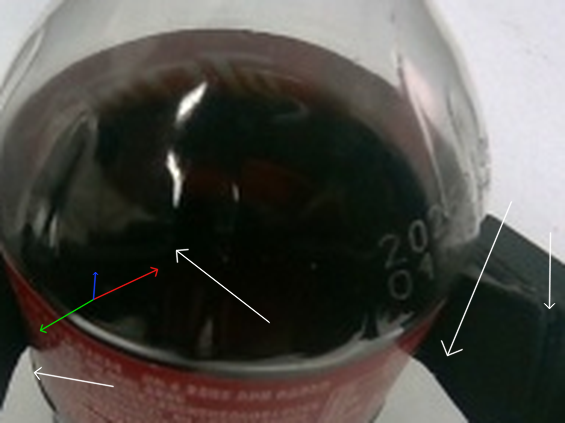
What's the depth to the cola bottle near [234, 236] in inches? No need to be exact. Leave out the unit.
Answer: 3
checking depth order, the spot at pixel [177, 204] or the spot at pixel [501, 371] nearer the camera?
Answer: spot at pixel [177, 204]
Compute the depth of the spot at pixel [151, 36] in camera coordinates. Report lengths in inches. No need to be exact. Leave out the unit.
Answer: 3
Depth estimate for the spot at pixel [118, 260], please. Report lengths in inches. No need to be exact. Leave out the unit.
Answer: 3
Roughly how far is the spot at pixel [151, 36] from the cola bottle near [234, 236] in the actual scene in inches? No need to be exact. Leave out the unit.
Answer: 1
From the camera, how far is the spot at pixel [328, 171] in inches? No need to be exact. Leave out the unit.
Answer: 3
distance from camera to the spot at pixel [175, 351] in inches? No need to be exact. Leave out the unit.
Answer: 3
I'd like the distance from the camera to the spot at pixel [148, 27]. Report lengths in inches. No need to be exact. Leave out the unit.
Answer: 3
